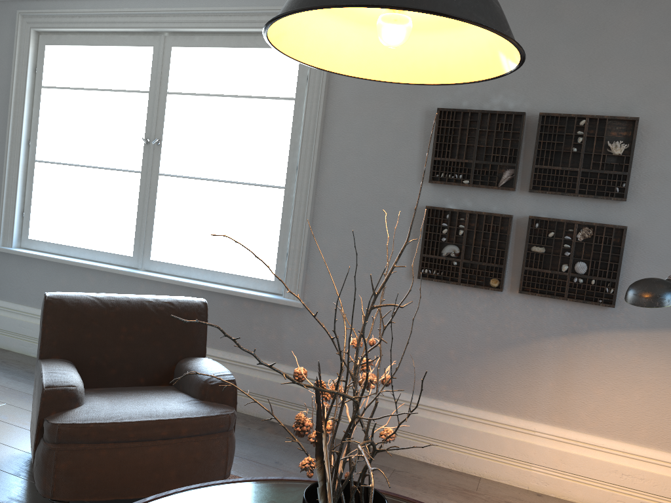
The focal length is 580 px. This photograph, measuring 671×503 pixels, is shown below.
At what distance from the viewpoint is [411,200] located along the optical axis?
132 inches

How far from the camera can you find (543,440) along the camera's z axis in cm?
308

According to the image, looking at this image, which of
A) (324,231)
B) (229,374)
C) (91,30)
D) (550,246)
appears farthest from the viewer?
(91,30)

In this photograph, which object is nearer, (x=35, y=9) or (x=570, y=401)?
(x=570, y=401)

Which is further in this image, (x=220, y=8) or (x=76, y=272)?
(x=76, y=272)

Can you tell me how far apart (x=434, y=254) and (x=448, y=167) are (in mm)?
487

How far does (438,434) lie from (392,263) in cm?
100

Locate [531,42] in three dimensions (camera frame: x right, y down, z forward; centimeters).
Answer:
(105, -109, 310)

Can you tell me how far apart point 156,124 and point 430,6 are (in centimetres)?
344

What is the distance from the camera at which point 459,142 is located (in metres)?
3.18

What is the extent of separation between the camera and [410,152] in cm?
334

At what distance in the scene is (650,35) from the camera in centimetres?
290

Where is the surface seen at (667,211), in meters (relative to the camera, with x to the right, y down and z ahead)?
(1.65, -0.18, 2.88)

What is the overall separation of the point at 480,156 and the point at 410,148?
40 centimetres

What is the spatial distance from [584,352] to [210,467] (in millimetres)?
1954

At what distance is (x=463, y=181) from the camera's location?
318 cm

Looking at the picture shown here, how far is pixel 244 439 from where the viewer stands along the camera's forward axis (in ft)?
10.9

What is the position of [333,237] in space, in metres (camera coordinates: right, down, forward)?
(-0.01, -0.06, 3.52)

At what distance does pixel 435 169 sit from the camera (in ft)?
10.8

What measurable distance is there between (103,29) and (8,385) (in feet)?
8.19

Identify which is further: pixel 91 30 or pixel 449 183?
pixel 91 30

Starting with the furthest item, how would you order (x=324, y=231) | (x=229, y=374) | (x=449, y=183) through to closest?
(x=324, y=231)
(x=449, y=183)
(x=229, y=374)

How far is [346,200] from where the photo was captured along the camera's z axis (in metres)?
3.48
